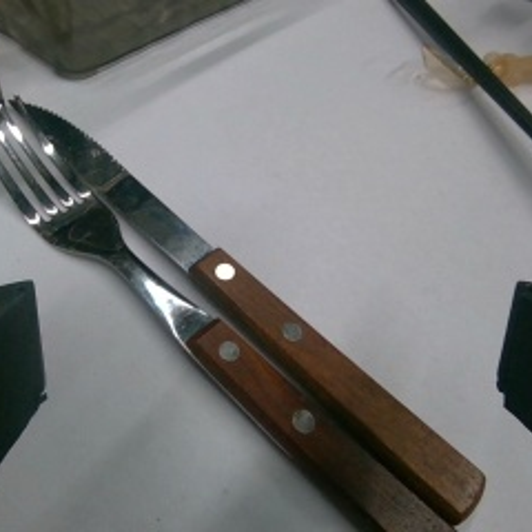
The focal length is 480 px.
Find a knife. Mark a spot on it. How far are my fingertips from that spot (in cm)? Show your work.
Where the fingertips would meet: pixel (270, 293), depth ≈ 11.2 cm
Knife: pixel (411, 448), depth ≈ 12.1 cm
Ahead = object depth - fingertip depth = 12.1 - 11.2 = 0.9 cm
Right of the fingertips ≈ 3.7 cm
Down from the fingertips ≈ 4.0 cm
Straight-line distance = sqrt(ahead^2 + right^2 + down^2) = sqrt(0.9^2 + 3.7^2 + 4.0^2) = 5.5 cm
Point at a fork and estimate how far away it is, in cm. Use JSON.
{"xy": [65, 211], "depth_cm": 16.1}
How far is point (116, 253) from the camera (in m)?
0.152
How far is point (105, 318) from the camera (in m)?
0.143
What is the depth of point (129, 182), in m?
0.172
